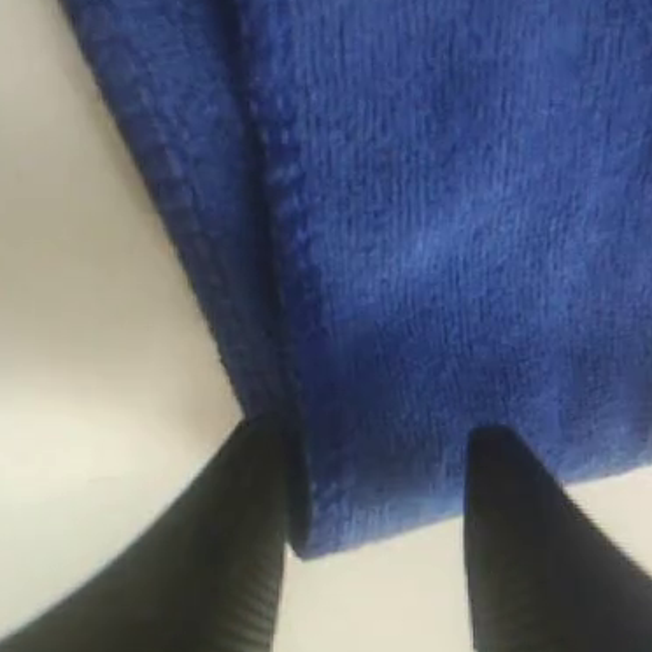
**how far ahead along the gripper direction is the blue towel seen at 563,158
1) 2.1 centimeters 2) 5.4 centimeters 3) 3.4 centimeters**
1

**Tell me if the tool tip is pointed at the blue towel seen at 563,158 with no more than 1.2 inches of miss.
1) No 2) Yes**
1

